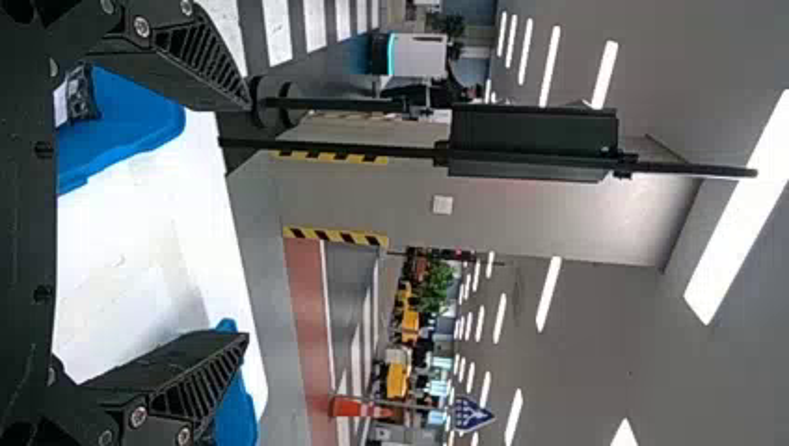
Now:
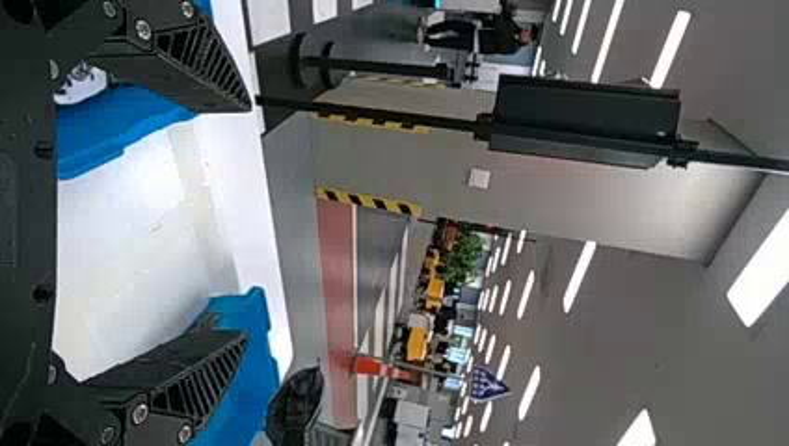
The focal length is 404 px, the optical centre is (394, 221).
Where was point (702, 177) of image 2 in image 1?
[646, 187]
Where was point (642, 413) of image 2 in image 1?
[624, 423]
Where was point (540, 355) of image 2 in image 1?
[520, 378]
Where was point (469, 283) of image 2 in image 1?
[444, 312]
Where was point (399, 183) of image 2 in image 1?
[363, 215]
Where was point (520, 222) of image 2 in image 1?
[483, 242]
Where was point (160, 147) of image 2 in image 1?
[124, 178]
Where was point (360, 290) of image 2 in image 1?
[333, 328]
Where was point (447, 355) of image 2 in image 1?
[428, 389]
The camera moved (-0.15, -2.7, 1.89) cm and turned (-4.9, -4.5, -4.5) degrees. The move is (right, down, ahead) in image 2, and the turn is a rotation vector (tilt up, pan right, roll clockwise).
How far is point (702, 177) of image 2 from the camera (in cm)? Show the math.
Match in image 1: (646, 187)
Lens distortion: small
With the camera's turn undone = (646, 187) rotated by (4.9, 4.5, 4.5) degrees = (699, 172)
Parallax in y = 172 − 177 = -5 px, too small to triangulate
Estimated depth ≈ 229.7 cm
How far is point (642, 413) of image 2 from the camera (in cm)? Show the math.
Match in image 1: (624, 423)
Lens distortion: small
With the camera's turn undone = (624, 423) rotated by (4.9, 4.5, 4.5) degrees = (642, 408)
Parallax in y = 408 − 413 = -5 px, too small to triangulate
Estimated depth ≈ 303.2 cm
